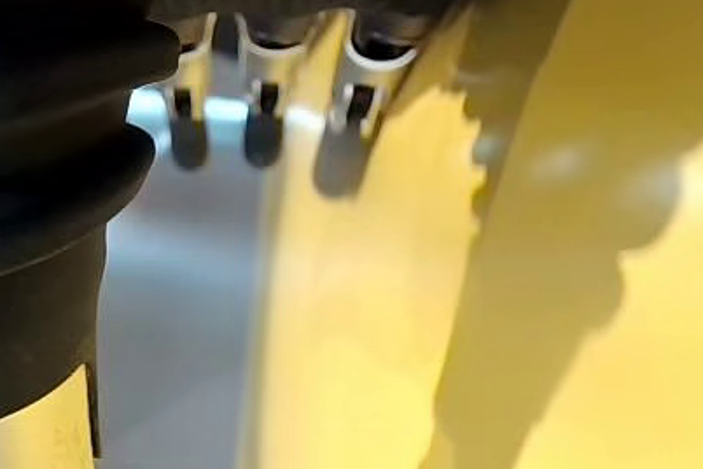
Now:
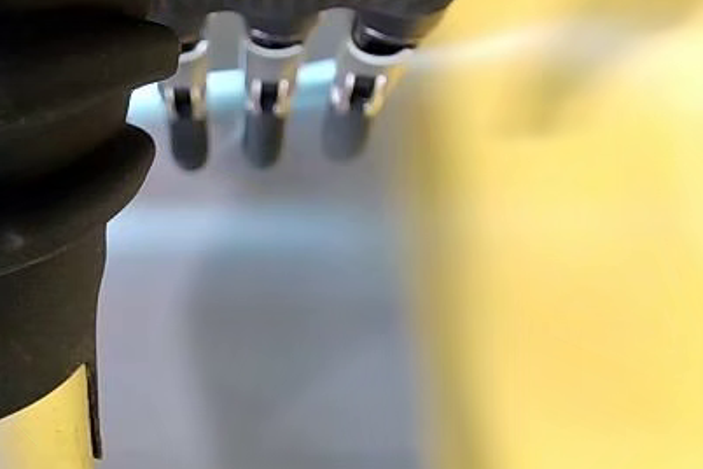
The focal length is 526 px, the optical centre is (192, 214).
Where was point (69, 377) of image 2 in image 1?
on the gripper
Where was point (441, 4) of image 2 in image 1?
on the gripper
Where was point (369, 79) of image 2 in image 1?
on the gripper
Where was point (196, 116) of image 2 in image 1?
on the gripper
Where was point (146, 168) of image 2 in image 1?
on the gripper
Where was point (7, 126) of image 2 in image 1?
on the gripper
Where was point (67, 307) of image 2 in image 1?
on the gripper
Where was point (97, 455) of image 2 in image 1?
on the gripper
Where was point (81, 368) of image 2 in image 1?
on the gripper
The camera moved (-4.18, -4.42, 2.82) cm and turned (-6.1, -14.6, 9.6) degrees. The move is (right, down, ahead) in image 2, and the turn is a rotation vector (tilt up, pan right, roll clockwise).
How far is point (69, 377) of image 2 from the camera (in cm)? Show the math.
In image 1: it moves with the camera, so can't triangulate
Depth by eye ≈ 7.9 cm
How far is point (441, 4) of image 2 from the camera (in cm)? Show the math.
In image 1: it moves with the camera, so can't triangulate
Depth by eye ≈ 8.8 cm
